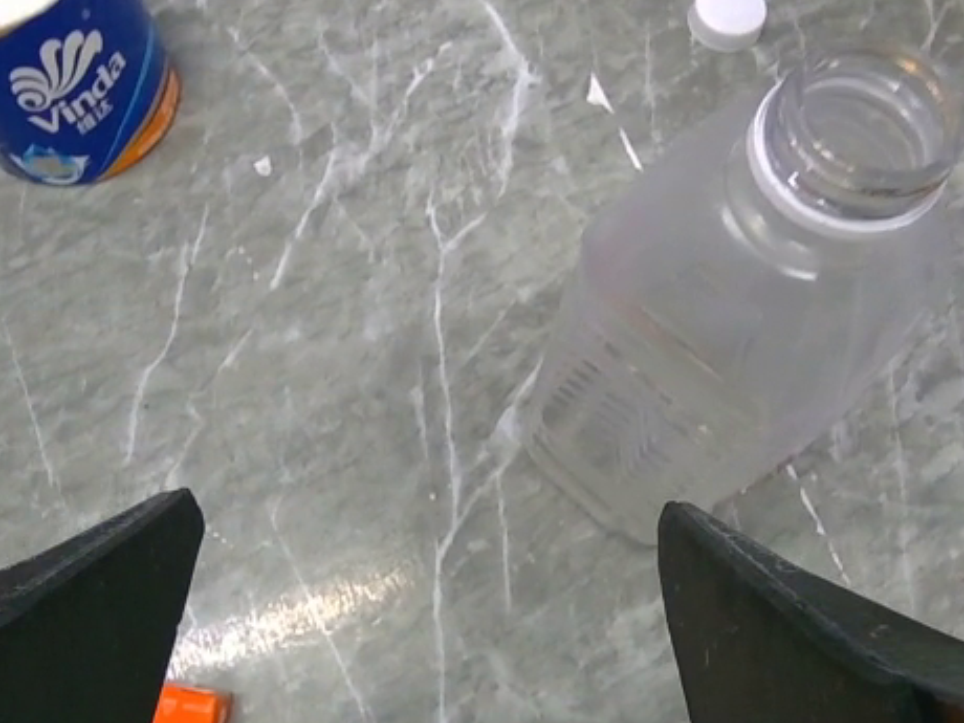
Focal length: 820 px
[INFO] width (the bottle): 7.8 cm.
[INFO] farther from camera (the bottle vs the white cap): The white cap.
